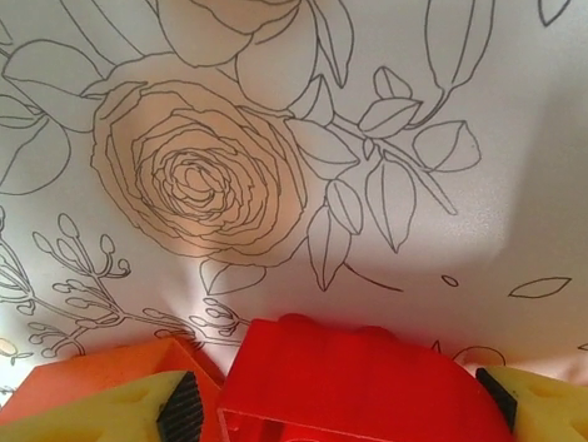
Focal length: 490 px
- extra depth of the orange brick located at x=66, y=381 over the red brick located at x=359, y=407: 0.039 m.
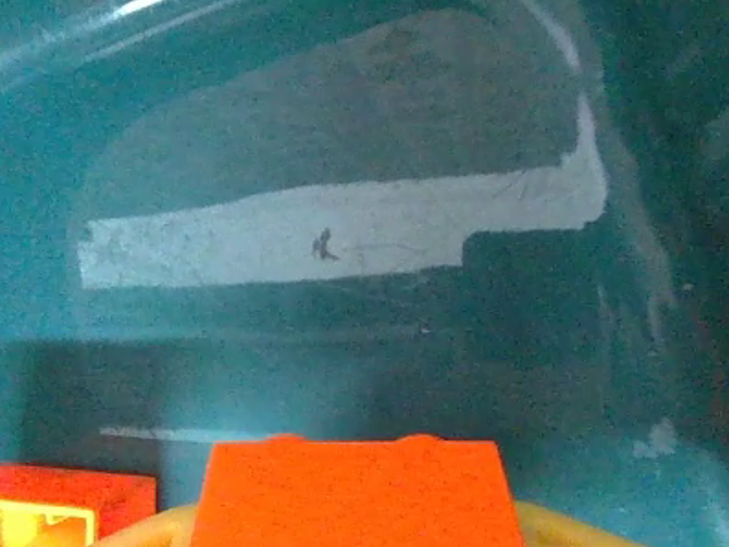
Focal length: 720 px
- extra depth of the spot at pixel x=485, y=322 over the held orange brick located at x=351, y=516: 0.045 m.
